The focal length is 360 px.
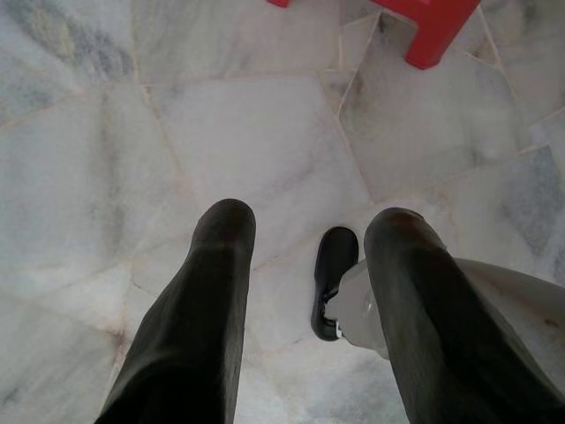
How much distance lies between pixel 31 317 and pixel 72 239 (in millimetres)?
159

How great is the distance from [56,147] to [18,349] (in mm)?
370

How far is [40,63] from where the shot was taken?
25.51 inches

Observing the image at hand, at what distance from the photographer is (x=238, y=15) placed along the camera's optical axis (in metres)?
0.648

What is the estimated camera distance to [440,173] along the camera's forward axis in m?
0.650

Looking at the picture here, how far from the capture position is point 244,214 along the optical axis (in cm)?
10.5

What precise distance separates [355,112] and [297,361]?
46.1 centimetres

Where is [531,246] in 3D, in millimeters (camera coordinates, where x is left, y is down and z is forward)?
(-453, 63, 652)

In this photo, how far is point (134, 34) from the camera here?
25.49 inches

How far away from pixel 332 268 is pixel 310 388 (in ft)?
0.737

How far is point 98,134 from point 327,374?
59.9 cm

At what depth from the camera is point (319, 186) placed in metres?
0.646

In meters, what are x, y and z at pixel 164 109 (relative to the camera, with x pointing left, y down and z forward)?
(0.216, -0.185, 0.645)

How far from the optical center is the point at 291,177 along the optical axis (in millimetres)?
646

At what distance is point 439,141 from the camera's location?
65.0 cm

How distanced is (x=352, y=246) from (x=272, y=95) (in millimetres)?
305

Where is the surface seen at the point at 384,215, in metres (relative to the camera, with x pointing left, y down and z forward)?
(-0.030, 0.001, 0.107)

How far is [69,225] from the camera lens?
25.44 inches
